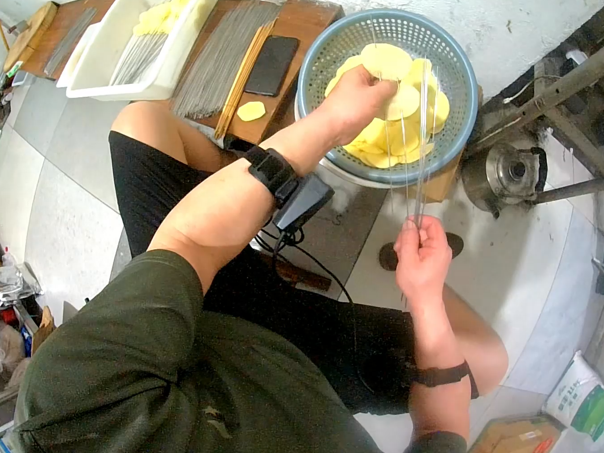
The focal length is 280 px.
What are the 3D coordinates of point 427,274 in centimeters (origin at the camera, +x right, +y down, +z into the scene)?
(15.2, 5.8, 30.7)

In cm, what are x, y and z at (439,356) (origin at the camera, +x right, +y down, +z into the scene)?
(18.3, 17.5, 30.6)

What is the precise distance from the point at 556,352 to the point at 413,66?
1.262m

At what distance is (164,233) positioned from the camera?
0.256 metres

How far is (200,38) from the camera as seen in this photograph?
536 mm

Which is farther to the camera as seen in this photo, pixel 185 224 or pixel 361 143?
pixel 361 143

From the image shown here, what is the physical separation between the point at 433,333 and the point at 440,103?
433mm

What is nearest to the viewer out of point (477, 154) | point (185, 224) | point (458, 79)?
point (185, 224)

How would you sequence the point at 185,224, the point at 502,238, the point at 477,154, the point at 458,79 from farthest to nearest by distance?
the point at 502,238, the point at 477,154, the point at 458,79, the point at 185,224

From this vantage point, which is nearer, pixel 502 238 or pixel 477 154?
pixel 477 154

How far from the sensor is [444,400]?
0.930 feet

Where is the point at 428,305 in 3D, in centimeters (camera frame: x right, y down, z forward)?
(16.2, 10.2, 31.7)

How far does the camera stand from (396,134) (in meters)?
0.508

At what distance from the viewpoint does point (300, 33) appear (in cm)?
51.4

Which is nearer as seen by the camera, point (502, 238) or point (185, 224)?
point (185, 224)

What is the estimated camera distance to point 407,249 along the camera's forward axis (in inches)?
12.92

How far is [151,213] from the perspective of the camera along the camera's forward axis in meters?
0.367

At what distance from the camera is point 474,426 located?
2.448 ft

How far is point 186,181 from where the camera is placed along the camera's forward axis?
0.395 m

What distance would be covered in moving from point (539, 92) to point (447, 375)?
0.552 m

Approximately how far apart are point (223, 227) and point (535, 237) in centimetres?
103.1

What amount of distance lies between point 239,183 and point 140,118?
22.9cm

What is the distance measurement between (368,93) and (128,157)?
0.352 meters
